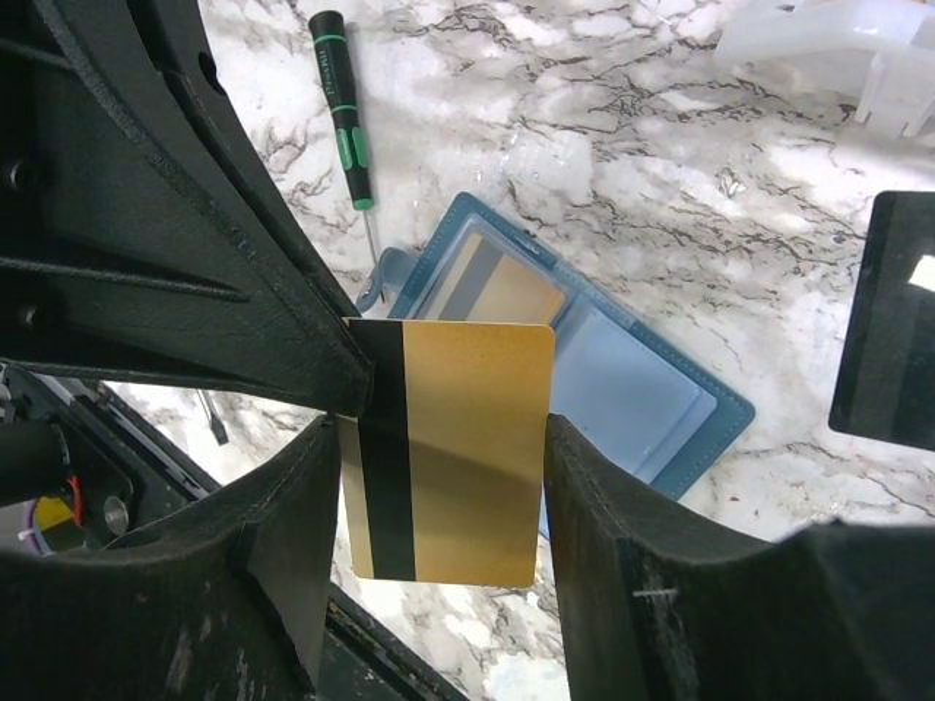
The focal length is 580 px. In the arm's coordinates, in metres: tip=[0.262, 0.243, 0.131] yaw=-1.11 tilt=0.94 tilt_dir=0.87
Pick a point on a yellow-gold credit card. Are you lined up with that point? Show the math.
Yellow-gold credit card: pixel (443, 453)
Spot straight below the gripper: (449, 429)
Offset right in the picture ≈ 0.000 m
Offset up in the picture ≈ -0.005 m
Picture right, in the arm's axes = (cos(yaw), sin(yaw)) = (cos(-1.11), sin(-1.11)) = (0.445, -0.896)
Picture up, in the arm's axes = (-sin(yaw), cos(yaw)) = (0.896, 0.445)
Move = offset right * picture right + offset up * picture up = 0.000 * (0.445, -0.896) + (-0.005) * (0.896, 0.445) = (-0.004, -0.002) m
New position = tip + move = (0.262, 0.243) + (-0.004, -0.002) = (0.258, 0.241) m
Distance to move = sqrt((-0.004)^2 + (-0.002)^2) = 0.004 m
Lined up (within 0.02 m)? 0.004 < 0.02, so yes
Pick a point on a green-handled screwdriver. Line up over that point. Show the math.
Green-handled screwdriver: pixel (326, 28)
Spot straight below the gripper: (449, 429)
Offset right in the picture ≈ -0.125 m
Offset up in the picture ≈ 0.179 m
Picture right, in the arm's axes = (cos(yaw), sin(yaw)) = (cos(-1.11), sin(-1.11)) = (0.445, -0.896)
Picture up, in the arm's axes = (-sin(yaw), cos(yaw)) = (0.896, 0.445)
Move = offset right * picture right + offset up * picture up = -0.125 * (0.445, -0.896) + 0.179 * (0.896, 0.445) = (0.105, 0.192) m
New position = tip + move = (0.262, 0.243) + (0.105, 0.192) = (0.367, 0.435) m
Distance to move = sqrt(0.105^2 + 0.192^2) = 0.219 m
Lined up to begin with (within 0.02 m)? 0.219 >= 0.02, so no
